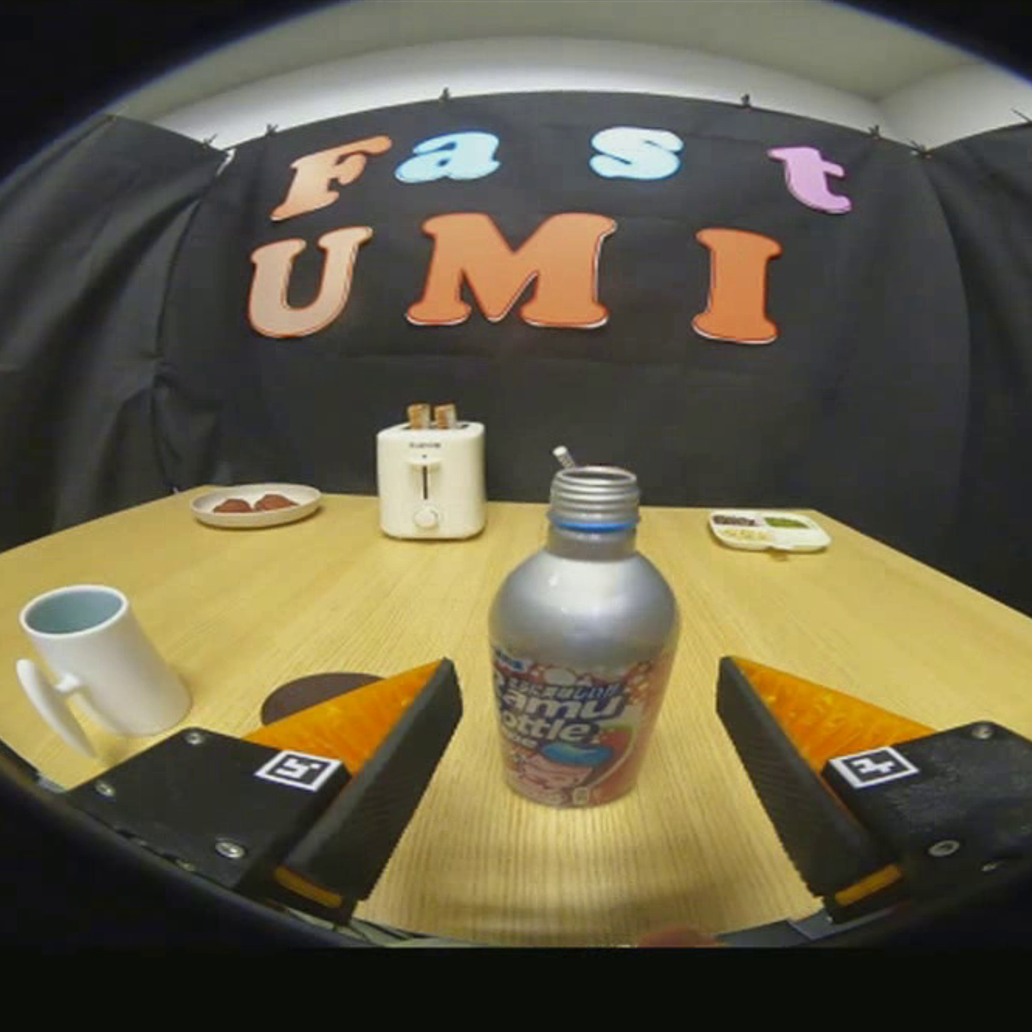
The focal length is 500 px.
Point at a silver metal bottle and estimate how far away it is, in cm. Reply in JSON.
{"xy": [581, 642], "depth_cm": 16.4}
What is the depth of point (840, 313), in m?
0.839
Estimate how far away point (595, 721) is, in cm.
17.3
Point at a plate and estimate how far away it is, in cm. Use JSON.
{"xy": [254, 505], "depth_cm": 69.4}
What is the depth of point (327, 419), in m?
0.935
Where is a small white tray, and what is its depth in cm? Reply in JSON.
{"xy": [766, 530], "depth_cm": 68.2}
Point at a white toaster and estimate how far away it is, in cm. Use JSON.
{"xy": [431, 479], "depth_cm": 62.8}
